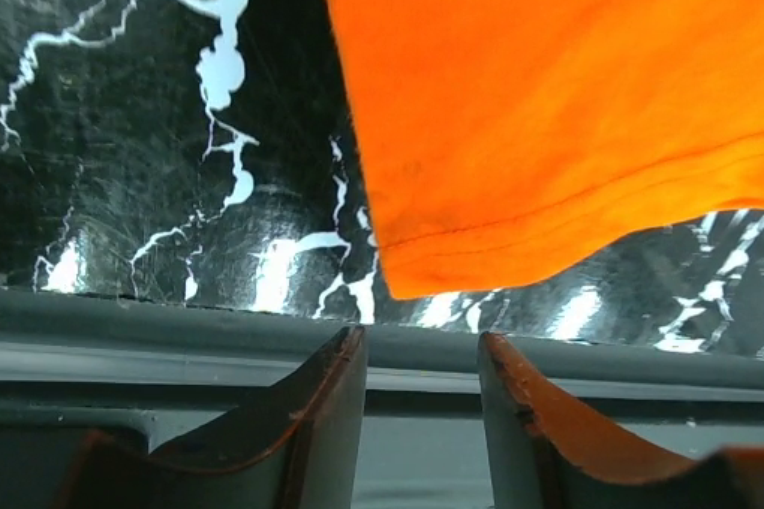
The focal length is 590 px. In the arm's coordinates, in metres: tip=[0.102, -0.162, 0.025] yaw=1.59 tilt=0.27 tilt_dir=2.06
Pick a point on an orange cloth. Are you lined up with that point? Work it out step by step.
Orange cloth: at (574, 75)
Spot straight below the gripper: (409, 300)
Error right in the picture ≈ 0.036 m
Error up in the picture ≈ 0.062 m
Picture right, in the arm's axes = (cos(yaw), sin(yaw)) = (cos(1.59), sin(1.59)) = (-0.019, 1.000)
Picture up, in the arm's axes = (-sin(yaw), cos(yaw)) = (-1.000, -0.019)
Move = error right · picture right + error up · picture up = 0.036 · (-0.019, 1.000) + 0.062 · (-1.000, -0.019) = (-0.063, 0.035) m
Goal = tip + move = (0.102, -0.162) + (-0.063, 0.035) = (0.039, -0.127) m
Length of the move = √((-0.063)² + 0.035²) = 0.072 m
Lined up (within 0.02 m)? 0.072 ≥ 0.02, so no
